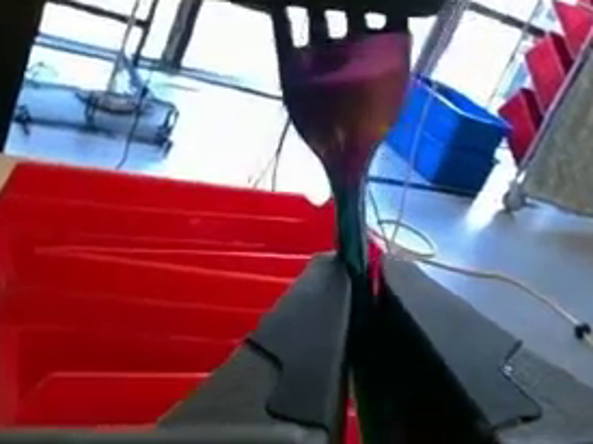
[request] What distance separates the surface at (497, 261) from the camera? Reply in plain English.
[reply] Around 3.11 metres.
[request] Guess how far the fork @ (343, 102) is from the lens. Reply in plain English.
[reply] Close to 0.11 metres.
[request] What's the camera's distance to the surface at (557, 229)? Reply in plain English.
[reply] I'd say 3.79 metres.
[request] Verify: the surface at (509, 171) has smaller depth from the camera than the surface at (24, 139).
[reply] No
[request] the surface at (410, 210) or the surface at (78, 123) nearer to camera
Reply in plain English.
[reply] The surface at (78, 123) is nearer the lens.
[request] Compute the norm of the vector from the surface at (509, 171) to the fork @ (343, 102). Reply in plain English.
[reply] That's roughly 3.95 metres.
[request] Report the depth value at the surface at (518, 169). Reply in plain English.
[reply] Estimated at 3.77 metres.
